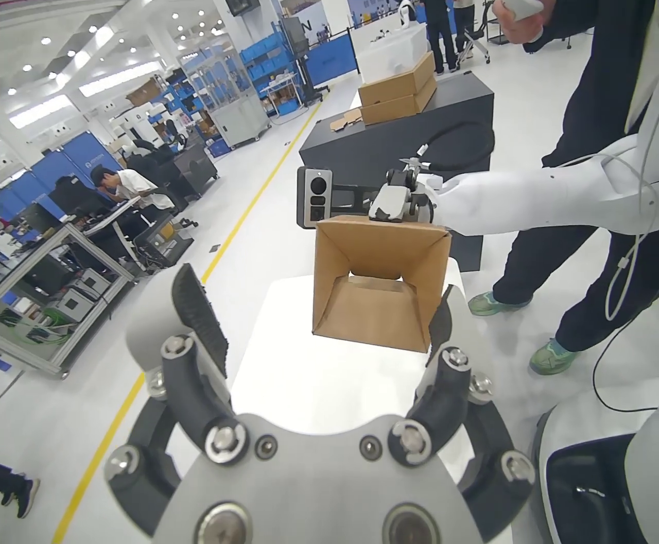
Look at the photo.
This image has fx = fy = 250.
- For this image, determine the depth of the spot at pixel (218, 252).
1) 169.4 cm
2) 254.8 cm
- 2
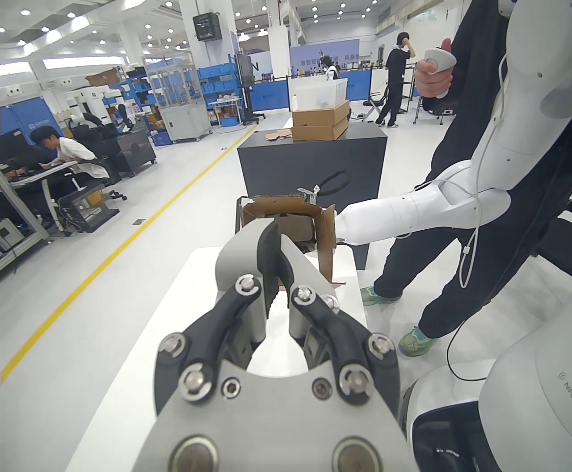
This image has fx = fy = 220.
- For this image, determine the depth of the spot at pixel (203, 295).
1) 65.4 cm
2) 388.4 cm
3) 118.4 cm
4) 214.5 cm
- 1
